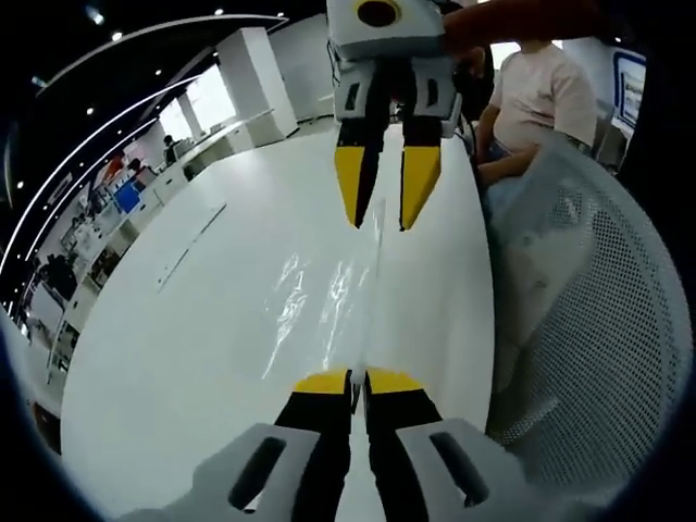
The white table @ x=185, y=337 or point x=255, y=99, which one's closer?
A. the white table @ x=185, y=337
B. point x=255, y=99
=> A.
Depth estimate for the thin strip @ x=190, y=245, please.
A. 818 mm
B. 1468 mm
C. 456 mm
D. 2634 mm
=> C.
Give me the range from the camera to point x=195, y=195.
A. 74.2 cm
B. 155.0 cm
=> A.
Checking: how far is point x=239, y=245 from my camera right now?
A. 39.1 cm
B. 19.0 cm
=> A.
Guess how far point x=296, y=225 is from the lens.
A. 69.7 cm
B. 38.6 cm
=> B.
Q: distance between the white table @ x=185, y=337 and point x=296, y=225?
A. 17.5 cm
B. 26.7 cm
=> B.
